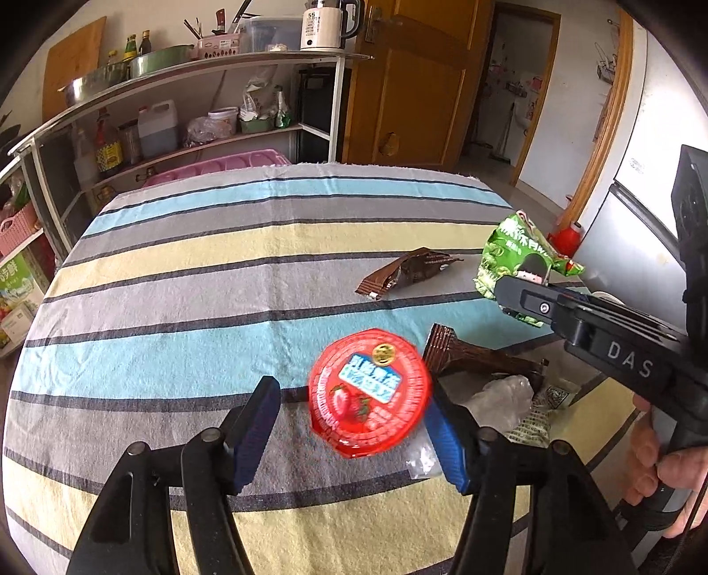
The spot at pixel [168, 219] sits 0.220 metres from the camera.
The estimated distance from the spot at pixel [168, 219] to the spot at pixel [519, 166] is 2.720 metres.
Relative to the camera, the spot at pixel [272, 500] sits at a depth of 0.093 metres.
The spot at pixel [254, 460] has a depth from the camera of 0.072 metres.
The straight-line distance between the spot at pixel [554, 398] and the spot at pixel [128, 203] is 0.469 metres.
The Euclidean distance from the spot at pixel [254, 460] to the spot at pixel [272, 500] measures 0.040 metres.
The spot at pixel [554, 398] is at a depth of 0.125 metres.
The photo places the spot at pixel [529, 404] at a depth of 0.111 metres.
